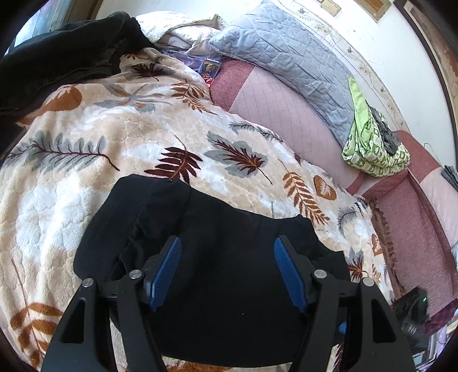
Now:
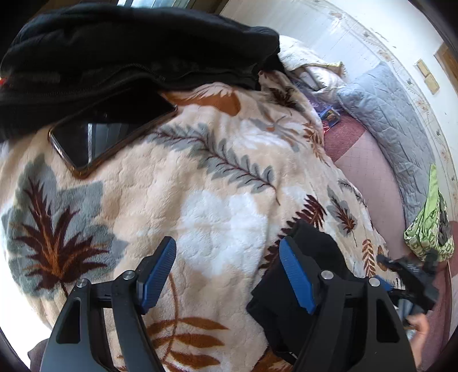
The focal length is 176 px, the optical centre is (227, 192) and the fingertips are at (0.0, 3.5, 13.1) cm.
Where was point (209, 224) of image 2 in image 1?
[37, 214]
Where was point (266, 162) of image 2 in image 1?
[99, 134]
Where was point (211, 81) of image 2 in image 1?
[56, 88]
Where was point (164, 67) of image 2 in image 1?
[20, 97]
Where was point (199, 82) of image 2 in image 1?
[46, 94]
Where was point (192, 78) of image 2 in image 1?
[41, 94]
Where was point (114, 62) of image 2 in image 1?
out of view
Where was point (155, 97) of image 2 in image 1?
[11, 128]
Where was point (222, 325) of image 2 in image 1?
[60, 310]
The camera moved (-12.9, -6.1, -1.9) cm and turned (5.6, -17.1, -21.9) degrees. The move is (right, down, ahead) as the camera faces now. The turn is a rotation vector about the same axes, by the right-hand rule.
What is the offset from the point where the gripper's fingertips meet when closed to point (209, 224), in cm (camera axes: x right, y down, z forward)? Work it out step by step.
Same point in image 1: (37, 214)
Lens distortion: too large to triangulate
Depth by eye ≈ 16.0 cm
Right of the camera = (x - centre x) · depth / focal length = (209 - 227) · 16.0 / 176 = -1.6 cm
Down from the camera = (y - centre y) · depth / focal length = (224 - 192) · 16.0 / 176 = 2.9 cm
Offset = (right, down, depth) - fingertips = (-1.6, 2.9, 16.0) - (0.0, 3.5, 13.1) = (-1.6, -0.6, 2.9) cm
Between the fingers? no
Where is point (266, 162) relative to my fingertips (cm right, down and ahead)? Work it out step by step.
Same point in image 1: (99, 134)
Lens distortion: too large to triangulate
Depth by eye ≈ 24.3 cm
Right of the camera ≈ 5.4 cm
Down from the camera ≈ -4.3 cm
Offset = (right, down, depth) - fingertips = (5.4, -4.3, 24.3) - (0.0, 3.5, 13.1) = (5.4, -7.8, 11.2) cm
Between the fingers? no
